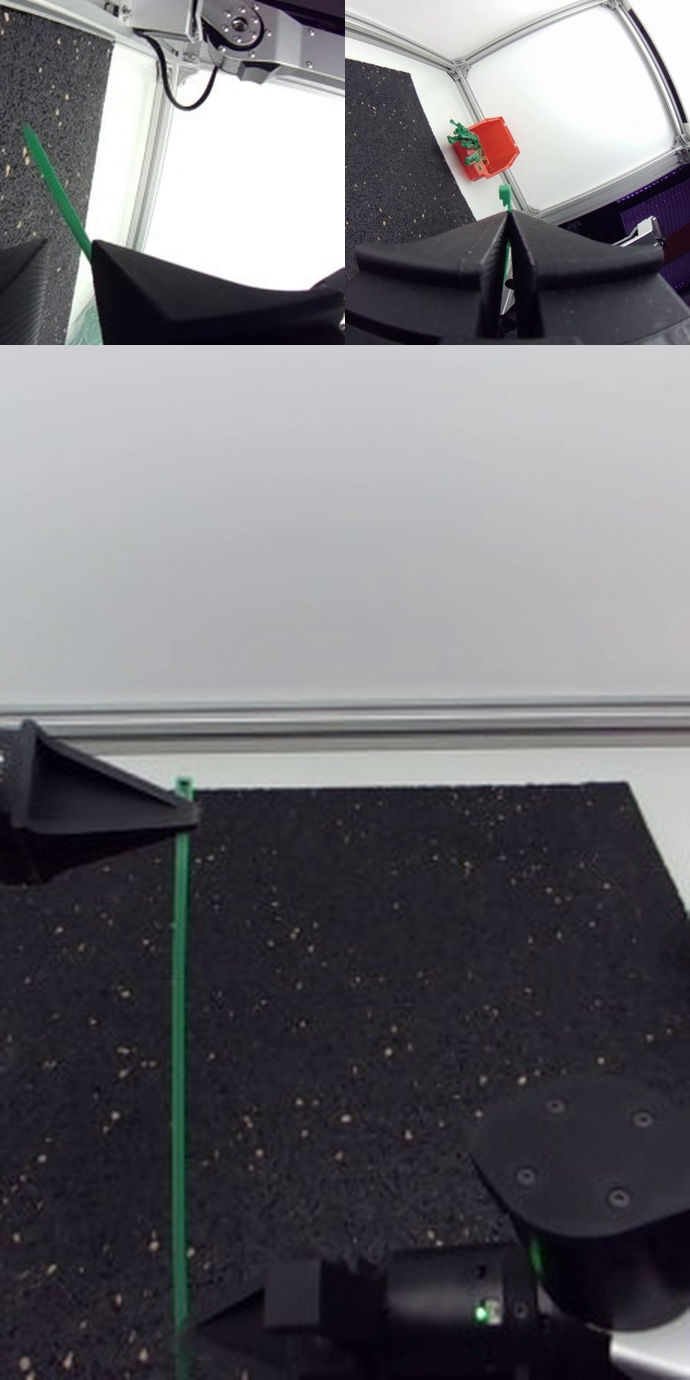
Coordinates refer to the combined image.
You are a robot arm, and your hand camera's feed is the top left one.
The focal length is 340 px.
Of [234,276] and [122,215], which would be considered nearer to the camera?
[122,215]

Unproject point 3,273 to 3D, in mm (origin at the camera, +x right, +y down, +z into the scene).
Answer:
(-32, 21, 59)

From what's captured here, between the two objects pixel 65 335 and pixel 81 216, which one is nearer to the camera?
pixel 81 216

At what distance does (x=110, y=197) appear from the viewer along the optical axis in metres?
0.51

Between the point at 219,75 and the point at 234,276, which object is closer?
the point at 219,75

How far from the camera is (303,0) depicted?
7.686 ft

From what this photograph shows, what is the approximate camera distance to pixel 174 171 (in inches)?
29.74

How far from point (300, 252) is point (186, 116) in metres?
0.41

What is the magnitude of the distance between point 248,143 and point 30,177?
1.840 feet

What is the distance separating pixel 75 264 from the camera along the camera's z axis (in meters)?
0.38

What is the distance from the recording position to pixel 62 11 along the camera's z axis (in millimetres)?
168

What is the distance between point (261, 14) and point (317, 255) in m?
0.65

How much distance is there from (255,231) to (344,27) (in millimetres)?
2367

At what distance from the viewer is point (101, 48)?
0.978ft

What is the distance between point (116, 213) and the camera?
0.58 metres

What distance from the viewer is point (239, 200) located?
29.54 inches

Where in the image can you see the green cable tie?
(51, 174)

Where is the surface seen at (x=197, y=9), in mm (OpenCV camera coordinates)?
(28, -136, 268)
